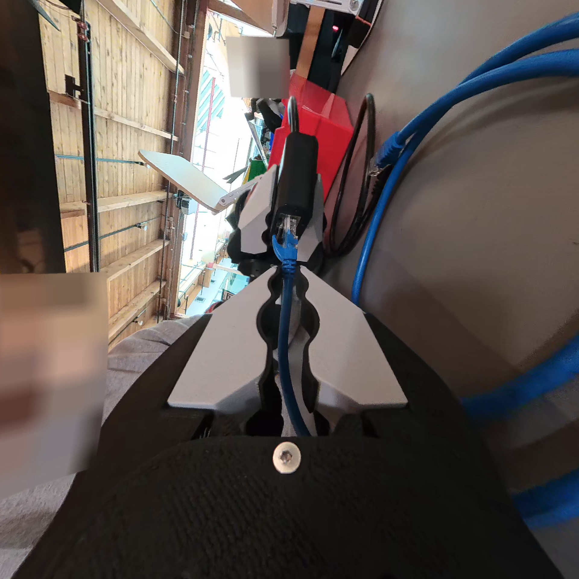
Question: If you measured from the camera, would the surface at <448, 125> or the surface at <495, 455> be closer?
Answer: Going with the surface at <495, 455>.

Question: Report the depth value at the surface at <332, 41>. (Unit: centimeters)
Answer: About 58.7 centimetres.

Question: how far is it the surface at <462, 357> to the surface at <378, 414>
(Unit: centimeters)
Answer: Best guess: 5.5 centimetres.

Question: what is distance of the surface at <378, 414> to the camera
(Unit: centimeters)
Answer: 6.2 centimetres.

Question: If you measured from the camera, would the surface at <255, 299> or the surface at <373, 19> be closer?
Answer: The surface at <255, 299> is closer to the camera.

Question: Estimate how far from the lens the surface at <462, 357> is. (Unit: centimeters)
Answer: Around 9.4 centimetres.

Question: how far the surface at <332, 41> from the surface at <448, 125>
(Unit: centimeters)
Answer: Looks like 67.8 centimetres.

